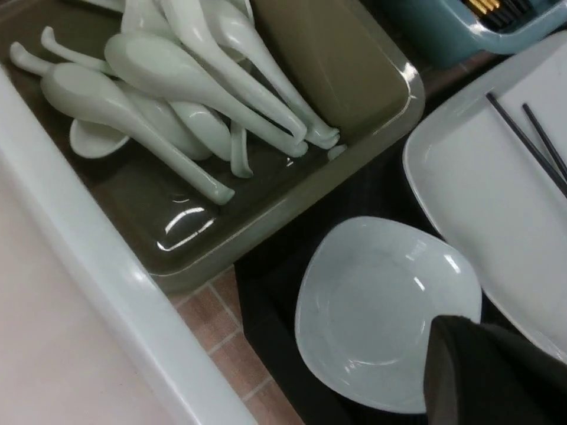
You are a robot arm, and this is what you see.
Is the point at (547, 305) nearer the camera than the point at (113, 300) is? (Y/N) N
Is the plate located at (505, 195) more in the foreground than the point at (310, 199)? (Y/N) N
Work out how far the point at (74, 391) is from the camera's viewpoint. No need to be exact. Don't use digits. Thirty-three centimetres
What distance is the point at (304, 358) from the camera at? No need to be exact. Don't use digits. Thirty-four centimetres
